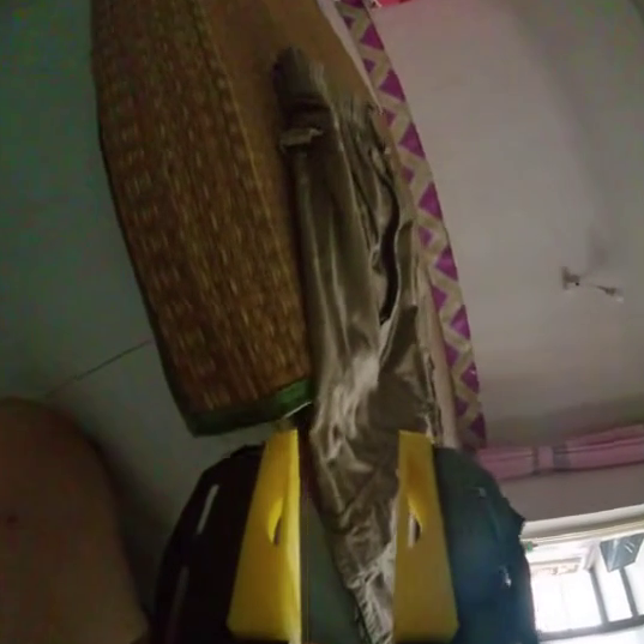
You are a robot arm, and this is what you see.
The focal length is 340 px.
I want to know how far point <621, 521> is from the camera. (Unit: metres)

1.44 m

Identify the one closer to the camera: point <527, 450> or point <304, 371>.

Point <304, 371>

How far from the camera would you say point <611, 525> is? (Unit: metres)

1.45 m

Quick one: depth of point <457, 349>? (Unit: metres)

2.16 m

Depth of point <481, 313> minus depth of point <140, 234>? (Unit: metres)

1.87 m

